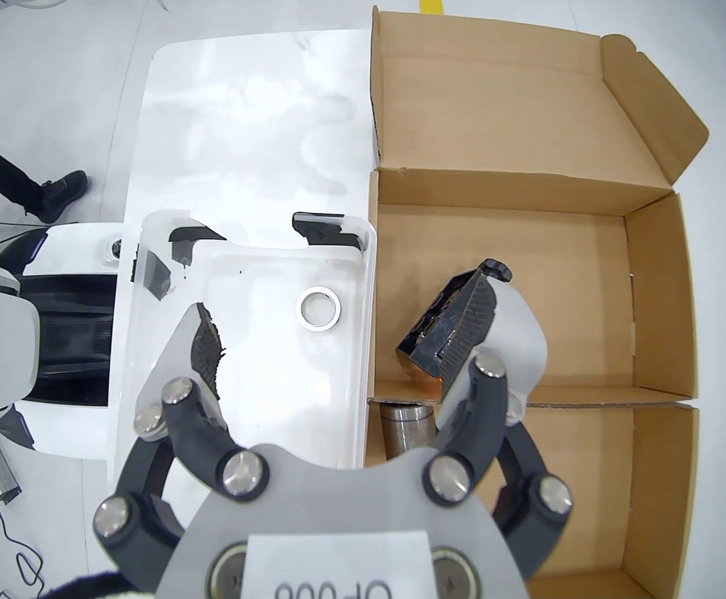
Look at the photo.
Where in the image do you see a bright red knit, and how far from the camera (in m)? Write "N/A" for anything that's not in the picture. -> N/A
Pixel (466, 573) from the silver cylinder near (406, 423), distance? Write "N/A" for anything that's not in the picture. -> about 0.207 m
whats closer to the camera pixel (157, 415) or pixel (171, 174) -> pixel (157, 415)
